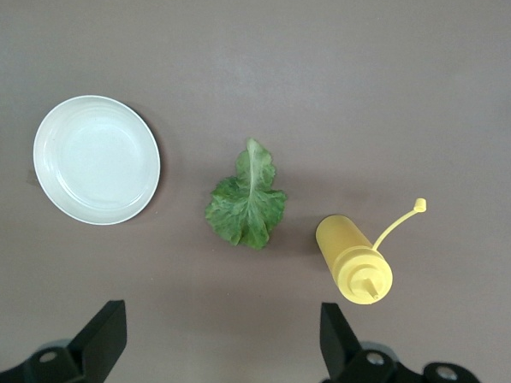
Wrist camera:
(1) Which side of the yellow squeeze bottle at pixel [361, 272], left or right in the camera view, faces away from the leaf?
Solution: right
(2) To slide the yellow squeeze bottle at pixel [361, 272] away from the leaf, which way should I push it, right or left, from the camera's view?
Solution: right
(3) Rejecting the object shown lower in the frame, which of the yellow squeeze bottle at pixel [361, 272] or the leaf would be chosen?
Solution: the leaf
